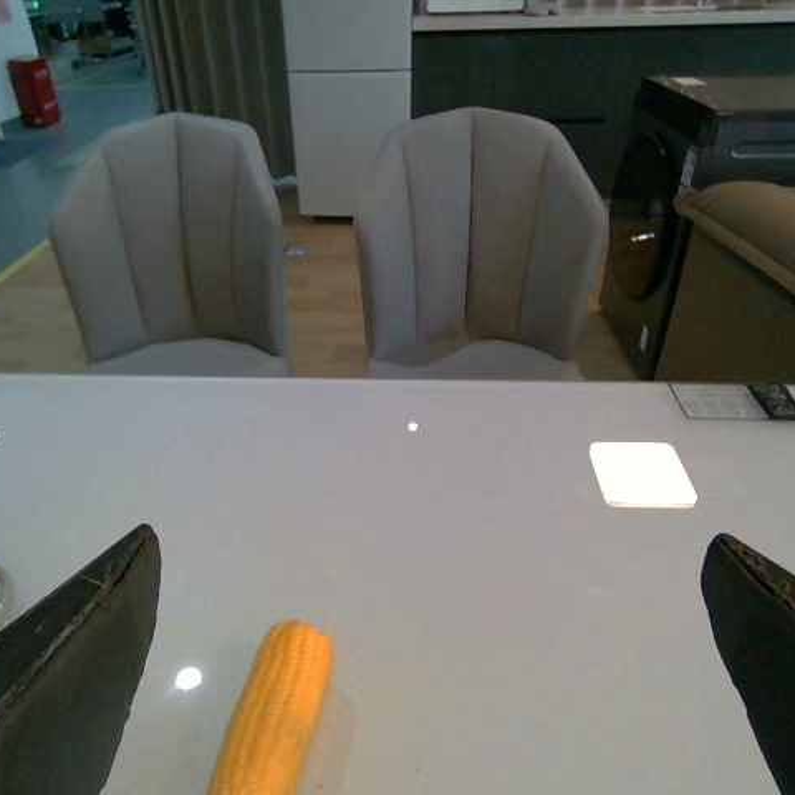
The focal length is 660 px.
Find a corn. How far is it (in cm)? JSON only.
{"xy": [279, 708], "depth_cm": 38.5}
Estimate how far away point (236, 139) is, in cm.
118.7
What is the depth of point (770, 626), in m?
0.085
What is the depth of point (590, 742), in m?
0.422
